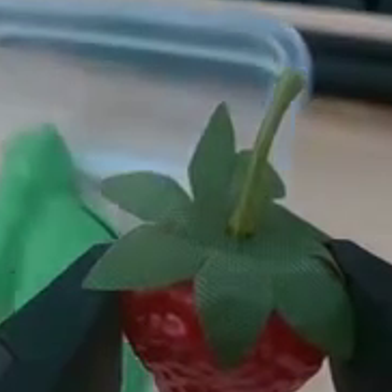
Q1. Determine whether point x=173, y=164 is located at a distance greater than 40 cm from the camera.
A) No
B) Yes
A1. A

Q2. How far does the camera sit from the red strawberry seen at x=205, y=339?
A) 9.4 cm
B) 18.3 cm
A2. A

Q3. How far is point x=246, y=371 to point x=319, y=126?
A) 20.2 cm
B) 133.8 cm
C) 71.3 cm
D) 38.0 cm
A3. A

Q4. Depth to point x=188, y=270, please.
A) 9.4 cm
B) 4.6 cm
A4. A

Q5. distance camera point x=382, y=265
A) 9.7 cm
B) 6.3 cm
C) 4.0 cm
D) 15.2 cm
A5. A

